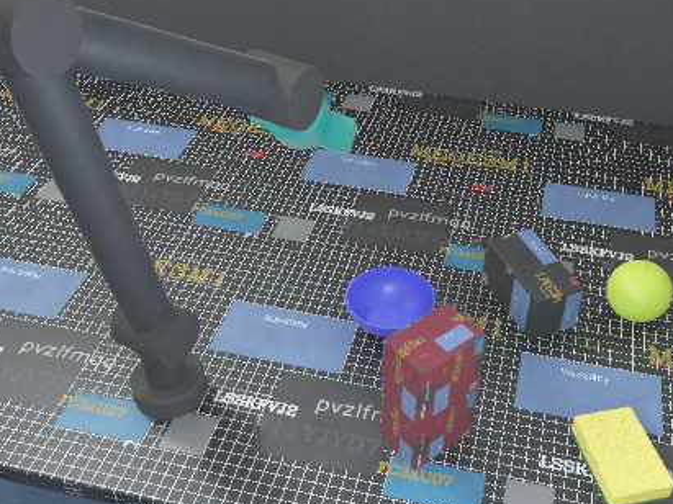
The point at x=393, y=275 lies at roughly 108.4 centimetres from the camera.
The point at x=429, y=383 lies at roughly 79.3 centimetres from the camera.
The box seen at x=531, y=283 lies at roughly 100.9 centimetres from the camera.
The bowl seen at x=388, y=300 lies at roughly 108.6 centimetres from the camera.
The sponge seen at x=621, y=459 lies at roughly 85.0 centimetres from the camera.
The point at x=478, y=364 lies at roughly 83.8 centimetres from the camera.
